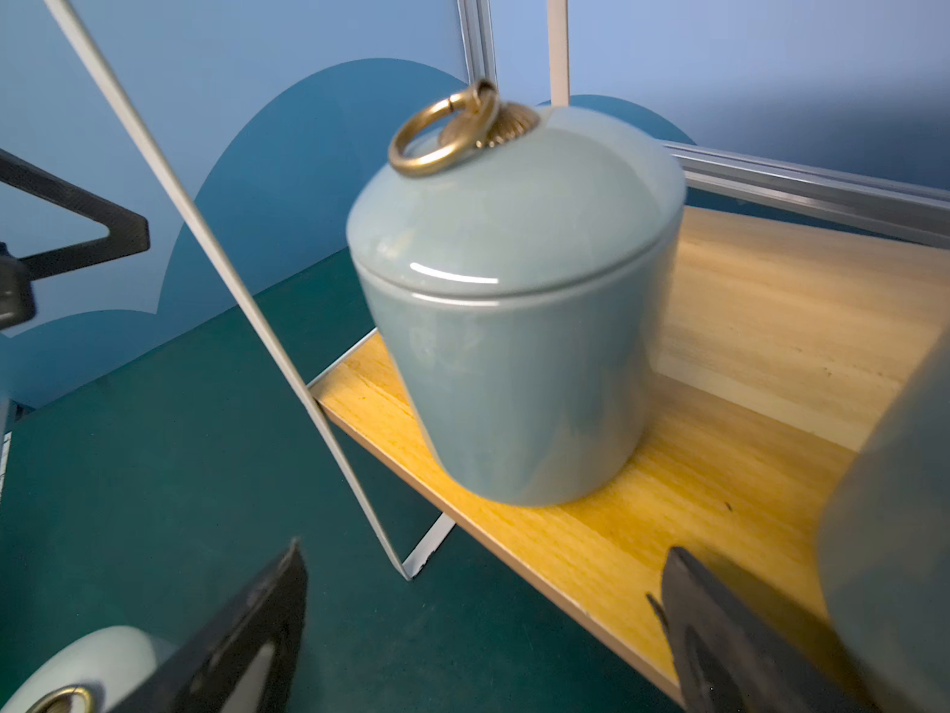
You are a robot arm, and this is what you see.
- TCP move to the end grey-blue canister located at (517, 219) (L/R, U/D, F/B): Right by 8mm / up by 73mm / forward by 17mm.
